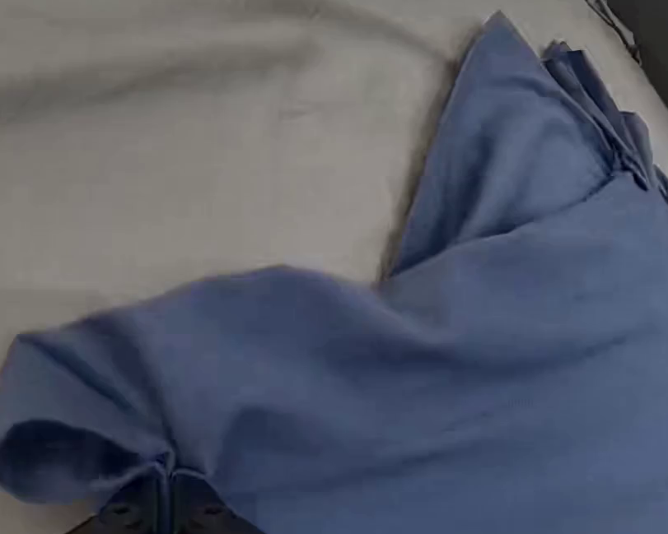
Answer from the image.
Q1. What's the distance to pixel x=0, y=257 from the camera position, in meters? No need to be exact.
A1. 0.09

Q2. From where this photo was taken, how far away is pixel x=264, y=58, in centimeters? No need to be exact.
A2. 17

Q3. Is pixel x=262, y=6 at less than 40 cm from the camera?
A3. yes

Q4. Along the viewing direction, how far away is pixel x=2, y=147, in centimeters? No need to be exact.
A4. 10

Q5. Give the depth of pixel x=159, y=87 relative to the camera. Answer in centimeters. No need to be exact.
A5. 14

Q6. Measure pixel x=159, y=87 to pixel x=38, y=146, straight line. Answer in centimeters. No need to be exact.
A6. 5

